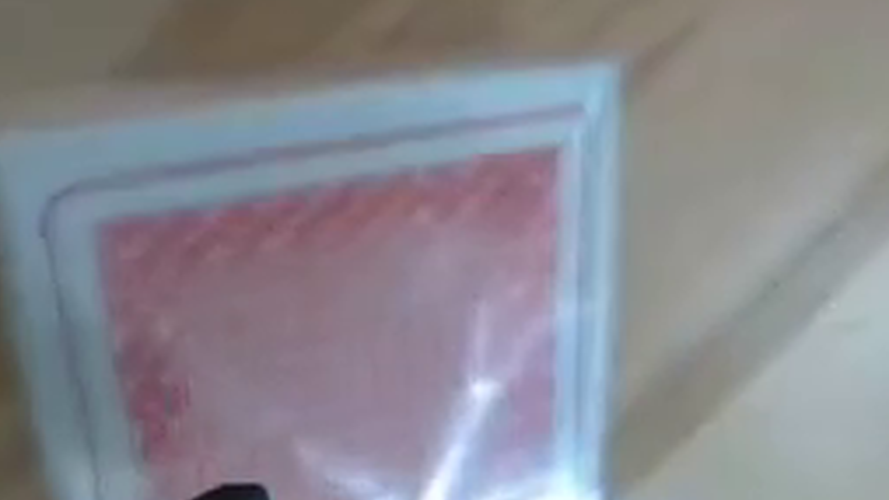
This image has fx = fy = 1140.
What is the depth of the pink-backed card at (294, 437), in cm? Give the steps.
True span ≈ 7.1 cm
Endpoints: (54, 489), (609, 371)
Apparent span = √((609 − 54)² + (489 − 371)²) = 567 px
Depth = focal length × true span ÷ apparent span = 1140 × 7.1 ÷ 567 = 14.3 cm
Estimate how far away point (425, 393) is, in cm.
14.0
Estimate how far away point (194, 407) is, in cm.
12.4
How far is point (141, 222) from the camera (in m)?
0.114
